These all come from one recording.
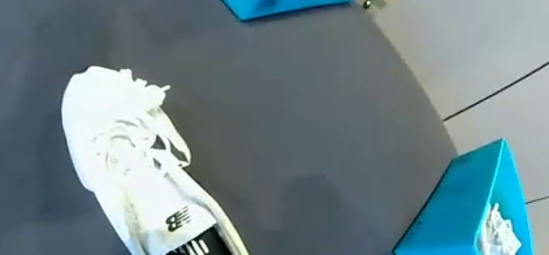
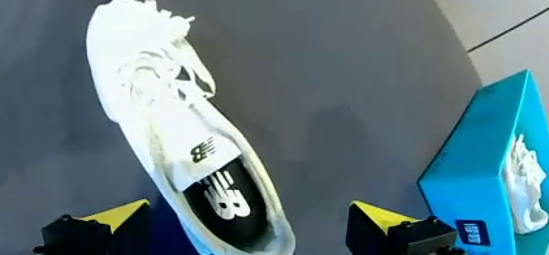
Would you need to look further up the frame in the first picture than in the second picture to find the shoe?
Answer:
No
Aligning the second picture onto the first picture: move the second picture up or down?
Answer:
Down
